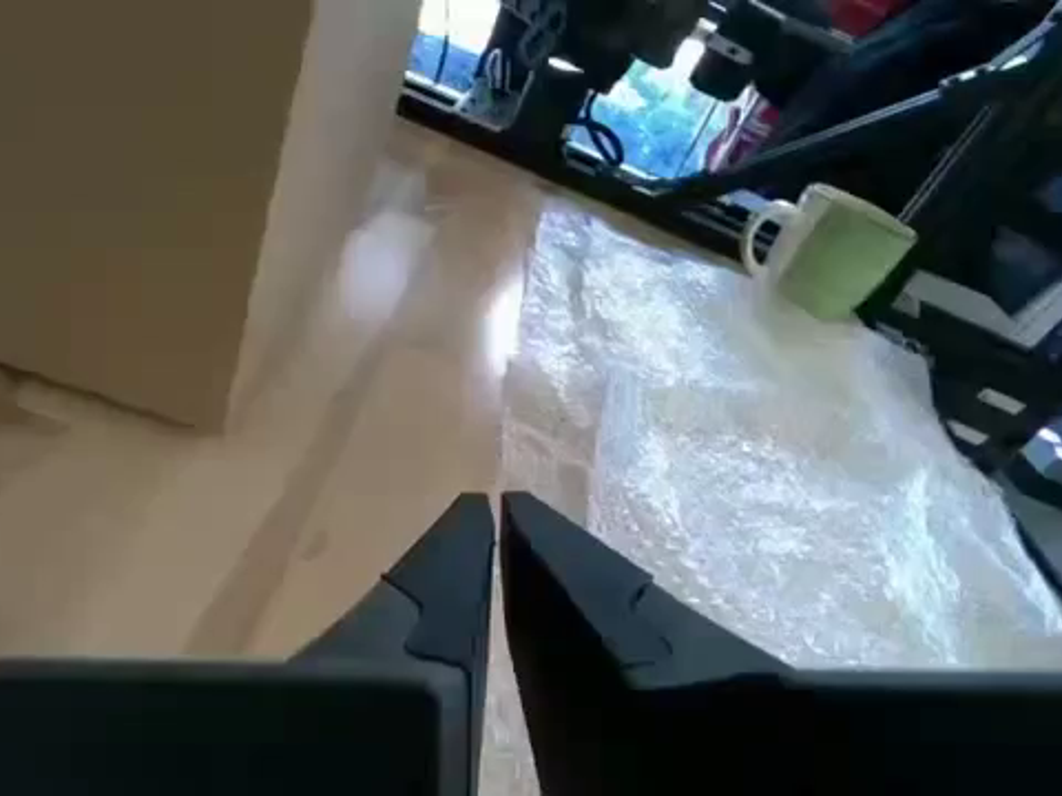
(1) Verify: width of the light green mug > 2 inches?
Solution: Yes.
